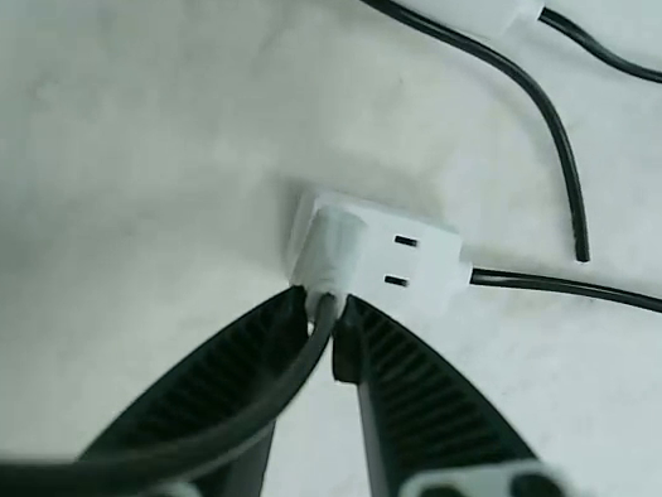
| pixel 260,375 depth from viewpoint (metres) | 0.108 |
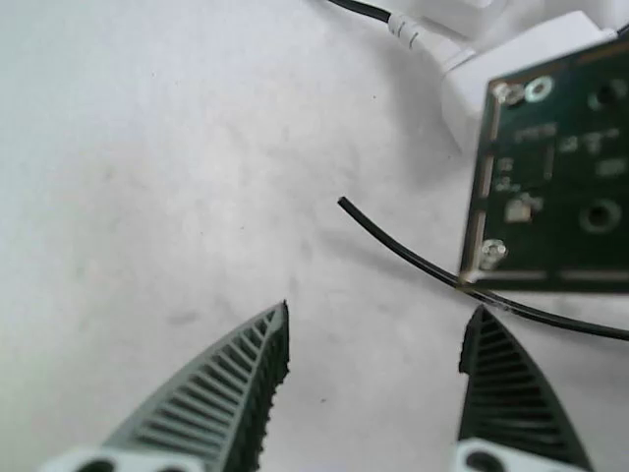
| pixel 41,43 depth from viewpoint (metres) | 0.236 |
